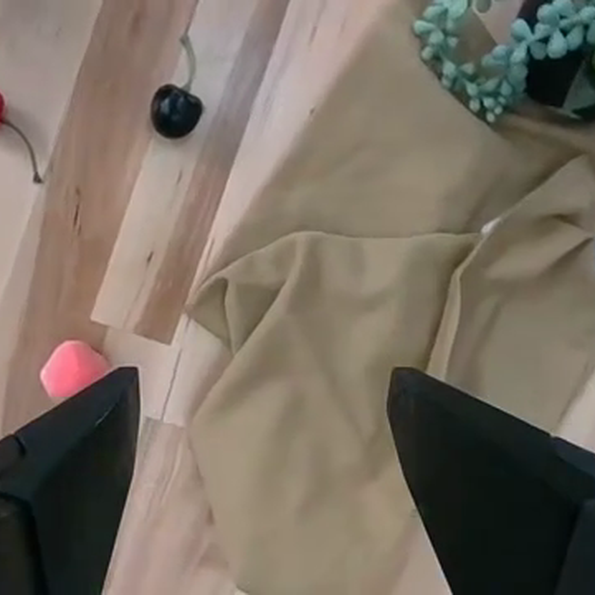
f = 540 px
**Name the horizontal side of the dark cherry at x=176, y=113, as seen in the picture, where the gripper is.**
right

**Hey, if I want the gripper to line up with the dark cherry at x=176, y=113, should it head down or up in the picture?**
up

